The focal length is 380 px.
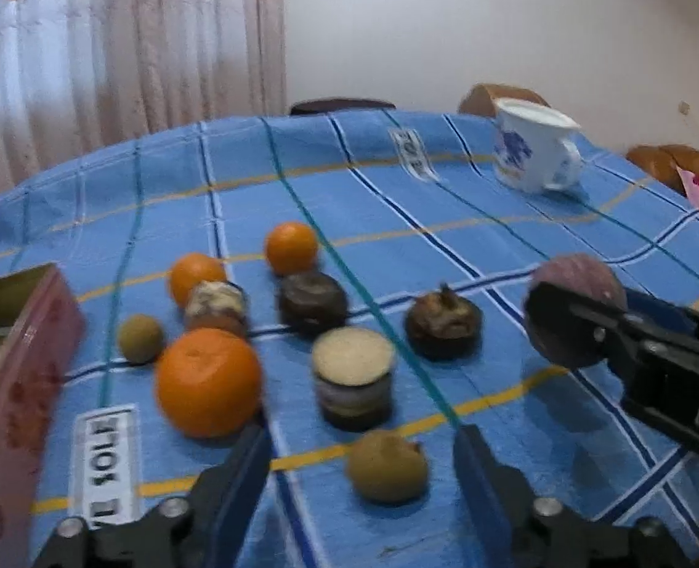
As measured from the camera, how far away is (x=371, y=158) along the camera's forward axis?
41.6 cm

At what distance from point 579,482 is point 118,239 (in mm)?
375

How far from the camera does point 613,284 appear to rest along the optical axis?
127 millimetres

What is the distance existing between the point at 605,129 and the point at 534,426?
288.3cm

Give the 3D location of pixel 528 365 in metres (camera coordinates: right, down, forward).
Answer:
(0.093, 0.040, 0.176)

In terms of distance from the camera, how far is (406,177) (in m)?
0.406

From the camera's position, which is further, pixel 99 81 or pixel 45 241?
pixel 99 81

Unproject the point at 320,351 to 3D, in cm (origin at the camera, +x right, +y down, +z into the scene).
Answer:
(-1.2, 2.7, 14.8)

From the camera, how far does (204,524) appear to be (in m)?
0.065

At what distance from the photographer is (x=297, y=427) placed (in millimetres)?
149

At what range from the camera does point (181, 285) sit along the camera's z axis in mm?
195

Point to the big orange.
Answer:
[209, 381]

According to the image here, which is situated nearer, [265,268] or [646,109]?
[265,268]

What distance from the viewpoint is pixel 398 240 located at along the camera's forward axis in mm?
279

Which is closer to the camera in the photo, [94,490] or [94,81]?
[94,490]

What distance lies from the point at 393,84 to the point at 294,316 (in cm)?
252.4

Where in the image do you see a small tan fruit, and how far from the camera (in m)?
[388,465], 0.113 m

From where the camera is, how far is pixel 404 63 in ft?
7.169

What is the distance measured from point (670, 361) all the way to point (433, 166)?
1.323 ft
